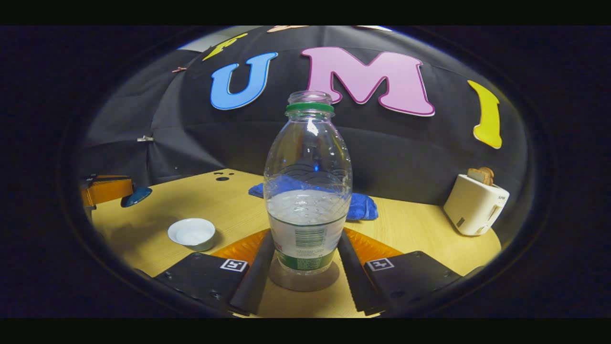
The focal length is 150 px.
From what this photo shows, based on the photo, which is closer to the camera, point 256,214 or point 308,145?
point 308,145

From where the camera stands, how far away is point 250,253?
8.9 centimetres

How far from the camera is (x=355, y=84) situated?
26.7cm

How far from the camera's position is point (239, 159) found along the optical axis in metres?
0.56

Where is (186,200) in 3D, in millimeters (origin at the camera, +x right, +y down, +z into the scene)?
(-355, 59, 309)

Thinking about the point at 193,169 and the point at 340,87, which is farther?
the point at 193,169

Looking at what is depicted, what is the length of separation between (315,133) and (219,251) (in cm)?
12.3

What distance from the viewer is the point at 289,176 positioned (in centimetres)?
8.9

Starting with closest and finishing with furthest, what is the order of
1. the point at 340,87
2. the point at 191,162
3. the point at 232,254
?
the point at 232,254 < the point at 340,87 < the point at 191,162

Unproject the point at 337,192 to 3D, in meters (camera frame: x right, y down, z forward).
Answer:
(0.021, 0.007, 0.094)

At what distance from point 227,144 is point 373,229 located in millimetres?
609

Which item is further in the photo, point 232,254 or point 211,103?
point 211,103

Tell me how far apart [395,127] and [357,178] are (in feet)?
0.72

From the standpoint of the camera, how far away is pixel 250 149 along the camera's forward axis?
1.690ft

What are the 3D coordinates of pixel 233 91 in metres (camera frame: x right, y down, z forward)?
(-0.273, -0.391, 0.367)

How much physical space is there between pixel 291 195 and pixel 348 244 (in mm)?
71

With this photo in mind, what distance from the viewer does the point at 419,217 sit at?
1.035 feet

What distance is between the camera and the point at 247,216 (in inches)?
11.77

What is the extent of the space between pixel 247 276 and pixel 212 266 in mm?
24

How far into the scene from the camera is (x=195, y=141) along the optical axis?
448mm

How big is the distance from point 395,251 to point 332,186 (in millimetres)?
79

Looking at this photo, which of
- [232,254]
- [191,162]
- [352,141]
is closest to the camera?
[232,254]

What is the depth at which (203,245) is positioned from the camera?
15.6 centimetres
